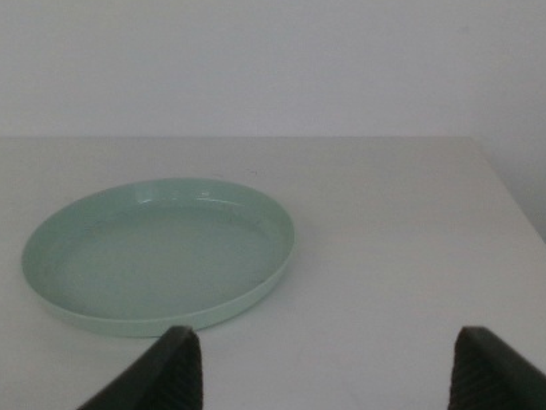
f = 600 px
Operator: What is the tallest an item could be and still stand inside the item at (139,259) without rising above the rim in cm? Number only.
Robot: 1.7
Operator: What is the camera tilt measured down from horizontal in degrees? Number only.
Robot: 29
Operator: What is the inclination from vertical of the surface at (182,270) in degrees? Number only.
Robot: 90
